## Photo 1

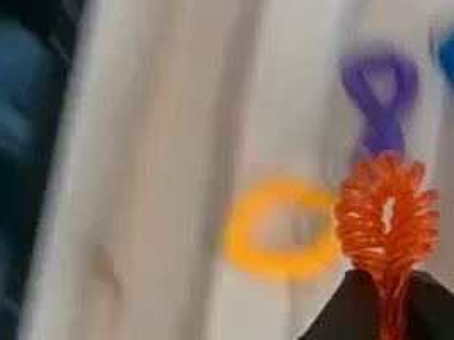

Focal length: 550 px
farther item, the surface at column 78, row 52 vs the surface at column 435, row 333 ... surface at column 78, row 52
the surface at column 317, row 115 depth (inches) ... 9.6
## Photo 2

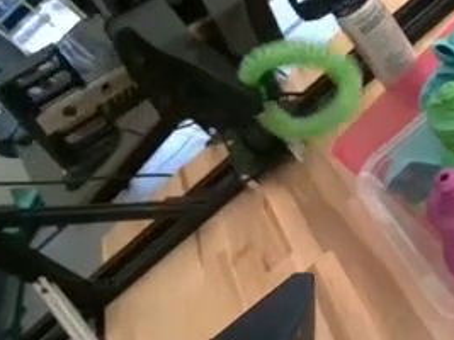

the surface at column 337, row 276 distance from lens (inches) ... 23.6
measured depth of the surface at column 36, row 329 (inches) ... 38.0
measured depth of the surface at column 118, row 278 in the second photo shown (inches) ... 35.4
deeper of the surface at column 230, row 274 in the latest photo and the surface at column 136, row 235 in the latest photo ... surface at column 136, row 235 in the latest photo
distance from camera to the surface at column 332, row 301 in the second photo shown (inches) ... 22.8
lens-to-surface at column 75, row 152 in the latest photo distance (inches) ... 11.7
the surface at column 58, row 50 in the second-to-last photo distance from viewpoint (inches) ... 12.3
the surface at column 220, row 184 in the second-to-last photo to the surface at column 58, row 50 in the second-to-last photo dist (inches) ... 4.7
